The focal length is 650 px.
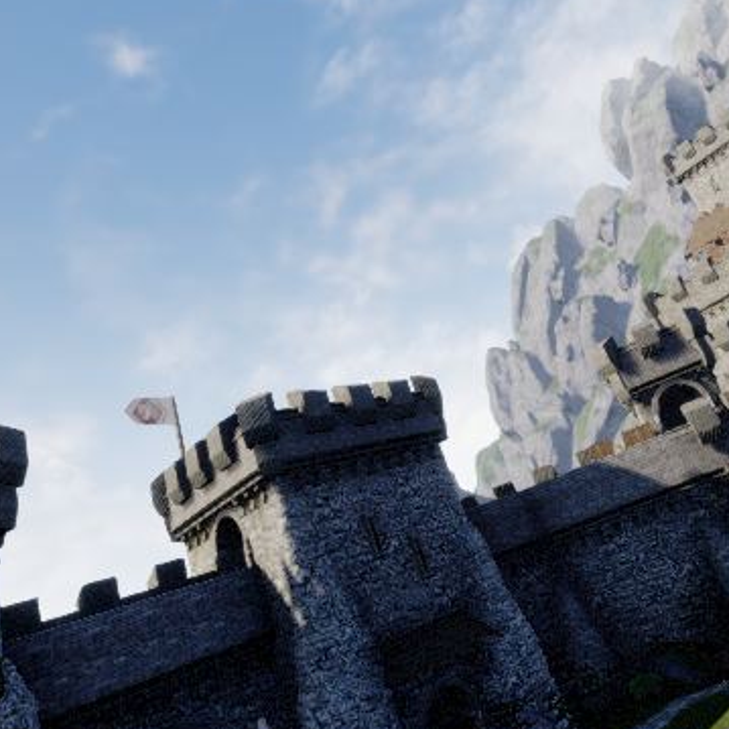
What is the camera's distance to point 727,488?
1331 inches

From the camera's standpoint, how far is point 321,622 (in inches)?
1041

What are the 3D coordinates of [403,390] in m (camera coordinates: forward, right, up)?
(32.99, 2.04, -1.12)

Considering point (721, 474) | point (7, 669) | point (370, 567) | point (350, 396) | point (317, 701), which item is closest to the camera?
point (7, 669)

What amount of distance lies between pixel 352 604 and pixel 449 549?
20.6 ft

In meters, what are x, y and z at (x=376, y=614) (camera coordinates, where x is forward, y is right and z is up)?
(28.19, 0.63, -9.89)

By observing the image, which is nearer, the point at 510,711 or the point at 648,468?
the point at 510,711

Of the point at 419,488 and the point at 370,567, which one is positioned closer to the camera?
the point at 370,567

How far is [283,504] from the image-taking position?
2799 centimetres

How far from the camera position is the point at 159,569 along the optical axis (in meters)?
31.3

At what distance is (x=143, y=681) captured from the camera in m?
25.2

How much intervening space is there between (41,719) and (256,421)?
38.0ft

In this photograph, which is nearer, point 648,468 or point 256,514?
point 256,514

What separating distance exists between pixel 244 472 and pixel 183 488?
5597mm

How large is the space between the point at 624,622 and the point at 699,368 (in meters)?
15.0

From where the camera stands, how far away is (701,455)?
34.1 meters

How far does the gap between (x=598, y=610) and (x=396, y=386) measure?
52.7 ft

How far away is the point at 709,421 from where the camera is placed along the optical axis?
33.5 metres

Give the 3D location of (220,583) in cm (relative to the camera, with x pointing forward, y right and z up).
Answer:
(2808, -565, -853)

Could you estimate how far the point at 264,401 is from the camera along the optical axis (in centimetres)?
2823

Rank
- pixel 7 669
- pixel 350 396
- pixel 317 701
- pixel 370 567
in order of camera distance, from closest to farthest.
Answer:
pixel 7 669 → pixel 317 701 → pixel 370 567 → pixel 350 396

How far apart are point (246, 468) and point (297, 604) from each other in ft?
18.9

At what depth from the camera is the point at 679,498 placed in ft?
114
